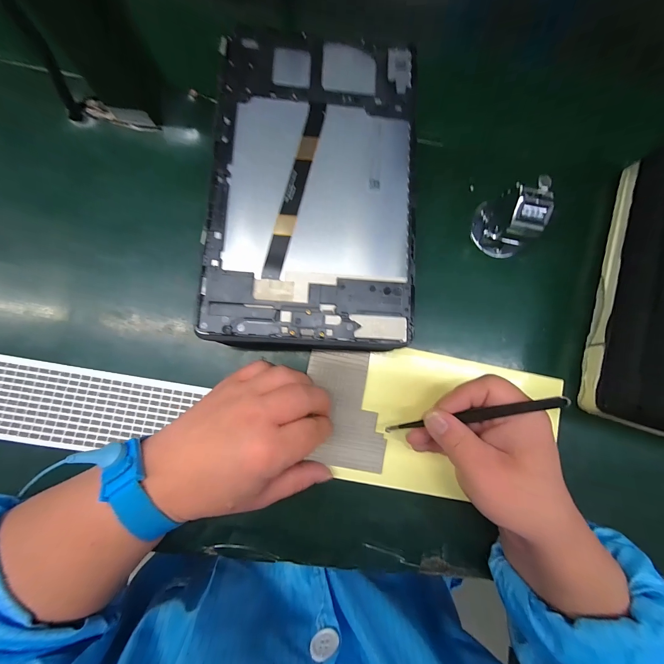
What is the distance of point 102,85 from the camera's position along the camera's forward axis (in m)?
0.229

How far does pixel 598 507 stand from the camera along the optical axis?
1.123ft

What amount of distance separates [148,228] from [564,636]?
1.411 ft

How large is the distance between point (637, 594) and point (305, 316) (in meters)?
0.272

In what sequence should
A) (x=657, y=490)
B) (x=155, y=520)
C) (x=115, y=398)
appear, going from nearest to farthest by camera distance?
(x=155, y=520), (x=115, y=398), (x=657, y=490)

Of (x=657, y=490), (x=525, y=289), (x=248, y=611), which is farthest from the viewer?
(x=657, y=490)

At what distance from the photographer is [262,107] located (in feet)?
0.724

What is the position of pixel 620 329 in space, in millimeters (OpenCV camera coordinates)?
(244, -2, 246)

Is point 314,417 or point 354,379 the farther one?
point 354,379

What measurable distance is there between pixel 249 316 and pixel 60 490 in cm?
16.9

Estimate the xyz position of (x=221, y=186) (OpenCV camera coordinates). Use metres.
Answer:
(-0.078, -0.103, 0.206)

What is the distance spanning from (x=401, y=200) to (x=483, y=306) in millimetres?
128

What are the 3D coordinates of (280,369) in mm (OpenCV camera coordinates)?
(-38, 28, 218)

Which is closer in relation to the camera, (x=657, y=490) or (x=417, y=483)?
(x=417, y=483)

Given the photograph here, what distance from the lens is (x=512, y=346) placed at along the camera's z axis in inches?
10.60

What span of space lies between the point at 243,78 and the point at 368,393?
26.7cm

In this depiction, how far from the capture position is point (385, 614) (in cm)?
22.1

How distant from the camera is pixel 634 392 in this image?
22.5 centimetres

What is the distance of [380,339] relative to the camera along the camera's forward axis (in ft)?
0.670

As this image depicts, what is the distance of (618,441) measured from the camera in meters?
0.333

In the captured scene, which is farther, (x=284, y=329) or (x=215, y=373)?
(x=215, y=373)

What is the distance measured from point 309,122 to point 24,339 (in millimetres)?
291

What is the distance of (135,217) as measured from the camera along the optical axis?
0.263 m
